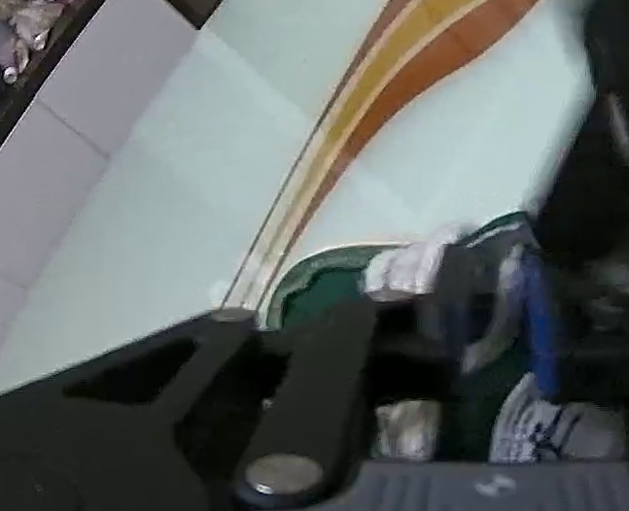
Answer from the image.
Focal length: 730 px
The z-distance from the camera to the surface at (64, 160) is one hundred sixty-two centimetres.
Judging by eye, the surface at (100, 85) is one hundred sixty-one centimetres from the camera.
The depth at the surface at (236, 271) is thirty-nine centimetres.
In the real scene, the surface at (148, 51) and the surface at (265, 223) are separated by one hundred thirty-seven centimetres, point to point.
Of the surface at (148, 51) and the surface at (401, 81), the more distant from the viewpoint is the surface at (148, 51).
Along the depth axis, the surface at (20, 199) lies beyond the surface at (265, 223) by one hundred twenty-one centimetres.
